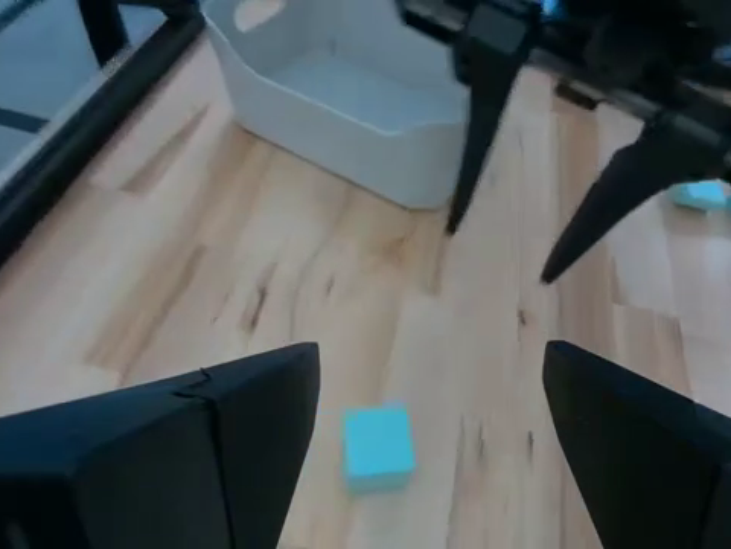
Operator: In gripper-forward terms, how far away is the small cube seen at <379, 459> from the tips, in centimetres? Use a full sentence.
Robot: The remaining forward travel before the fingers are even with the small cube seen at <379, 459> is 7.9 centimetres.
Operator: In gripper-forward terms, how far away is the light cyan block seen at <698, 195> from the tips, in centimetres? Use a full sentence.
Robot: Looking down the gripper's axis, the fingertips are behind the light cyan block seen at <698, 195> by 27.0 centimetres.
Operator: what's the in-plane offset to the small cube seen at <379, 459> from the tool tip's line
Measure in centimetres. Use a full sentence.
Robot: To center the small cube seen at <379, 459> on the tool axis, the gripper moves 1.4 centimetres left and 9.1 centimetres down.
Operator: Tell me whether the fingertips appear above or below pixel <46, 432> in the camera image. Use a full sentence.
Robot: The fingertips appear above pixel <46, 432> in the camera image.
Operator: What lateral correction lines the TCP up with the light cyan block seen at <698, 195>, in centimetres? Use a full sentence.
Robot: Laterally, the light cyan block seen at <698, 195> lies away from the gripper tips by 22.1 centimetres right.
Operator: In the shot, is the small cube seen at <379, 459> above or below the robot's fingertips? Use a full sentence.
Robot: The small cube seen at <379, 459> appears below the robot's fingertips in the shot.
